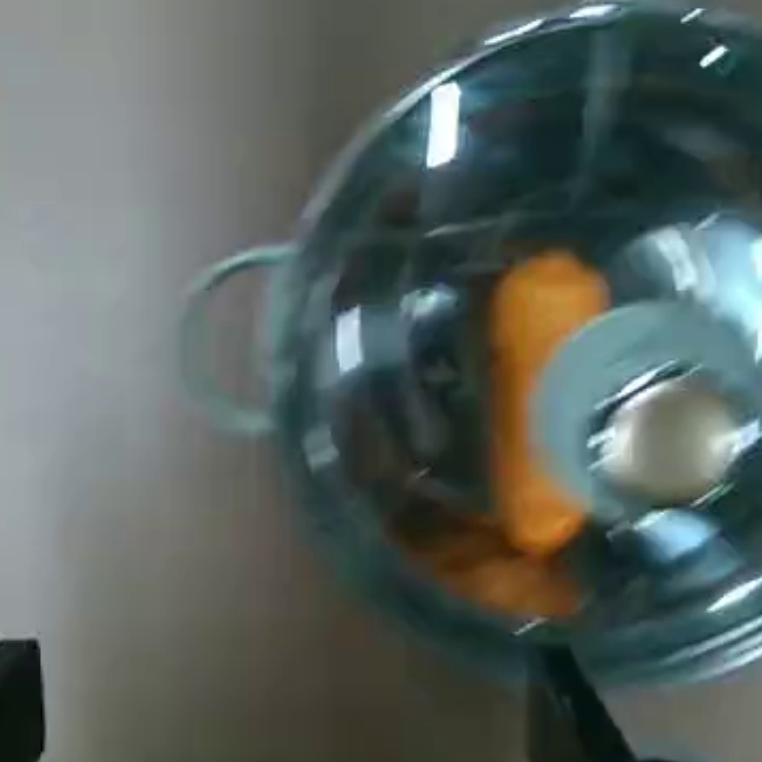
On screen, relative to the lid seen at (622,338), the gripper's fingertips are lower.
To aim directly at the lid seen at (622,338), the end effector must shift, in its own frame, up.
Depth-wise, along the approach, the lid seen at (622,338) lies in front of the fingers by 9 cm.
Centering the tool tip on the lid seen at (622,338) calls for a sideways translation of 9 cm right.
